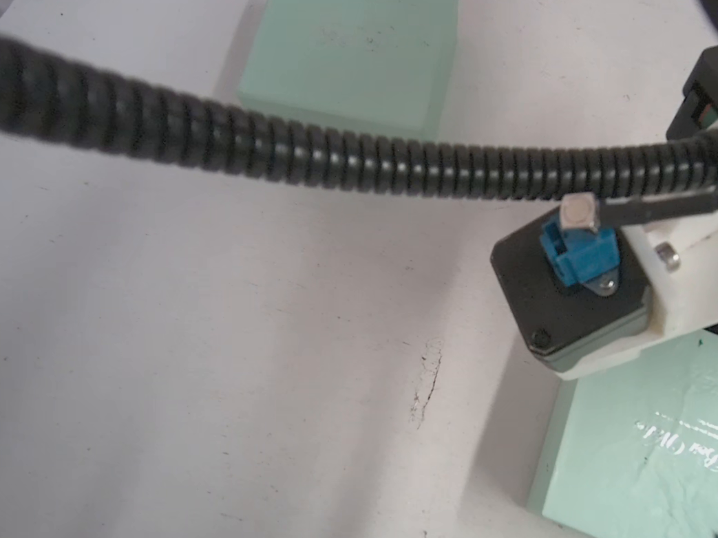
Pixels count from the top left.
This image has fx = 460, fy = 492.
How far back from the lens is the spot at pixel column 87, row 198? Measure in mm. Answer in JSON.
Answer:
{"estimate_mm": 262}
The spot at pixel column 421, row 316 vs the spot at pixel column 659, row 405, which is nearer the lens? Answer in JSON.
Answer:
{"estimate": "spot at pixel column 659, row 405"}
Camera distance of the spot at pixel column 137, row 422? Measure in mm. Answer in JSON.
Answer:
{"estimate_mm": 224}
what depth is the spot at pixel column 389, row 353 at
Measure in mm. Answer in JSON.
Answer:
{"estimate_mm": 217}
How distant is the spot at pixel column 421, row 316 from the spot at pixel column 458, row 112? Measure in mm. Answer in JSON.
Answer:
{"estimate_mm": 110}
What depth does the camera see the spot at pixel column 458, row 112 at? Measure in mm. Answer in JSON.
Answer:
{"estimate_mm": 251}
